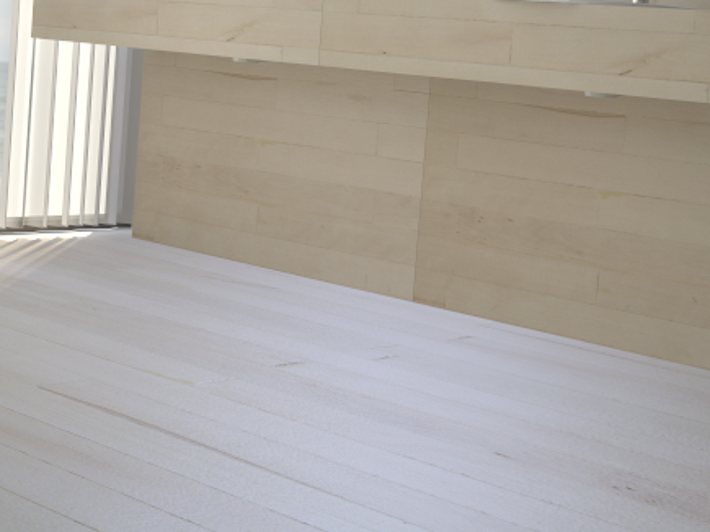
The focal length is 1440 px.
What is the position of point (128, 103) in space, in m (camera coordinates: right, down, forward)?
(-0.71, -0.52, 4.66)

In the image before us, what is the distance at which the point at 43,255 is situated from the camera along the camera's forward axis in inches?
164

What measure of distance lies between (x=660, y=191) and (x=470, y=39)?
57 centimetres

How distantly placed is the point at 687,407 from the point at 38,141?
2391mm

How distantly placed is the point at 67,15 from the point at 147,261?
0.73m

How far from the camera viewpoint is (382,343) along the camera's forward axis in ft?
10.6

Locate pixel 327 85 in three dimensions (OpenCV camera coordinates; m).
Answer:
(-0.08, -0.50, 3.98)

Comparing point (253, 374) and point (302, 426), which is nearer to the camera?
point (302, 426)

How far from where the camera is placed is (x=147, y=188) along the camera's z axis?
457cm

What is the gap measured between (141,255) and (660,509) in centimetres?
242

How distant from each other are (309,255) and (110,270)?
53 centimetres

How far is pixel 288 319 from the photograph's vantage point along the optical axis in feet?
11.3

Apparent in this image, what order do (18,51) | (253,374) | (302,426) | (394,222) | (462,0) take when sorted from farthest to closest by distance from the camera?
(18,51) → (394,222) → (462,0) → (253,374) → (302,426)

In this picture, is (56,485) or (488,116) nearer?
(56,485)

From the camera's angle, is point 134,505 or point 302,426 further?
point 302,426

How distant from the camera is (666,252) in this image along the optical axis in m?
3.23

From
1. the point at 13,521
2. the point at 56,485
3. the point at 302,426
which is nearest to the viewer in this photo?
the point at 13,521

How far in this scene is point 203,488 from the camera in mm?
2138

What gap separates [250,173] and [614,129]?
4.22 ft

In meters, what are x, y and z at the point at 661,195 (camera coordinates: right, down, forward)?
(0.70, -0.16, 3.23)

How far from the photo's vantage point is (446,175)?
3690 mm

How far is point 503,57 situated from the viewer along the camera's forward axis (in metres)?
3.03

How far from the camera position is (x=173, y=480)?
2168mm
